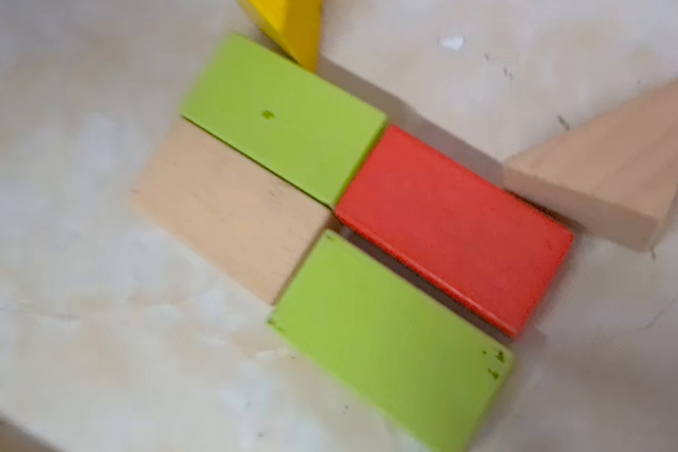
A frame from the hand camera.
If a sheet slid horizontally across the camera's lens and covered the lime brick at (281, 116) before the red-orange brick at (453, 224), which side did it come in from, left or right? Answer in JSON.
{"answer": "left"}
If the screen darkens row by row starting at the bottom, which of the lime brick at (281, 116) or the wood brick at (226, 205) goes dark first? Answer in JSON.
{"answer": "the wood brick"}
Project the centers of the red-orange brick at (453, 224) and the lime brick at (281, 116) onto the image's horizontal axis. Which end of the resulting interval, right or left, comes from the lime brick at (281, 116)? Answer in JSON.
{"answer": "left"}
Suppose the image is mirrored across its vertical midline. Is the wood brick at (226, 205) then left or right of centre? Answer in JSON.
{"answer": "right"}
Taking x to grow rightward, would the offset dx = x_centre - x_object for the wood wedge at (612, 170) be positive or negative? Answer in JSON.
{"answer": "negative"}
